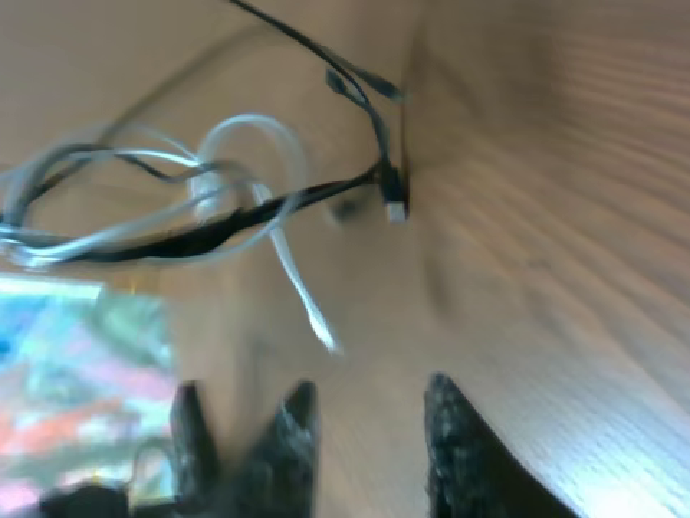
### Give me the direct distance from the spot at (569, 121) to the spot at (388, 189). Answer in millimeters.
about 139 mm

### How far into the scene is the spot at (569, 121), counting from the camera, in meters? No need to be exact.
about 0.22 m

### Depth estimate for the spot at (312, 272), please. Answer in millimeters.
about 426 mm

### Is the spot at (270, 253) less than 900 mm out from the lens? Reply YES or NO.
YES

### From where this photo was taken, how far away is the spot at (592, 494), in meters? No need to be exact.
about 0.19 m

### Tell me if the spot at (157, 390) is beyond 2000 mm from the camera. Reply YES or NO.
NO

